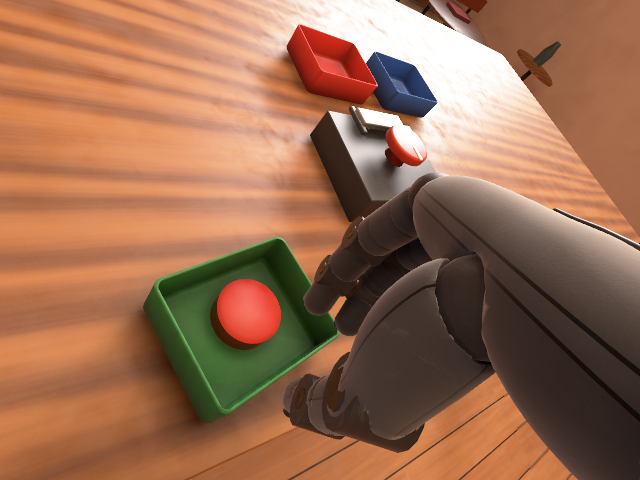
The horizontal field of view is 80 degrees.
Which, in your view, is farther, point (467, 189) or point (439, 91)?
point (439, 91)

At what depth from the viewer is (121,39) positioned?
17.59 inches

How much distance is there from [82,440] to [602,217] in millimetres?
1363

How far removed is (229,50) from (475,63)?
100.7cm

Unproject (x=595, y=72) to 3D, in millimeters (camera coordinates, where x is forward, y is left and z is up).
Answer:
(3853, -2805, 1705)

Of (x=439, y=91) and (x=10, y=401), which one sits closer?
(x=10, y=401)

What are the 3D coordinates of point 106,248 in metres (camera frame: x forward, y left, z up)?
(0.316, 0.178, -0.007)

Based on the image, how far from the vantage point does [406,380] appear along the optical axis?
8.9cm

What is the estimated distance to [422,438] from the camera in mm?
1300

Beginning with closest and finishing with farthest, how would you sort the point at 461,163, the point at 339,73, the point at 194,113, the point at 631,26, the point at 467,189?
the point at 467,189
the point at 194,113
the point at 339,73
the point at 461,163
the point at 631,26

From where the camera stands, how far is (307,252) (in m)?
0.43

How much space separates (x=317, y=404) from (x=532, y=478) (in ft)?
5.97

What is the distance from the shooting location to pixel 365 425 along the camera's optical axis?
0.332ft

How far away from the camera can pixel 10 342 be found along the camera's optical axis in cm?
25.2

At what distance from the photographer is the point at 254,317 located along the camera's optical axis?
329 millimetres

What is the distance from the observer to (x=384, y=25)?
3.167 feet

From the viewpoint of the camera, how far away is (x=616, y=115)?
3746 millimetres

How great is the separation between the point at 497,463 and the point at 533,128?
1.22m

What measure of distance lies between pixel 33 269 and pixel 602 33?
16.692 ft

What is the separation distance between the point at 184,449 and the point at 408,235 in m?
0.24

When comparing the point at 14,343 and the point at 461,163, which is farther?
the point at 461,163

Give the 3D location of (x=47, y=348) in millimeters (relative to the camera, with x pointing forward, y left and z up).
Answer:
(261, 188, -75)

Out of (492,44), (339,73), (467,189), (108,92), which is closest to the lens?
(467,189)
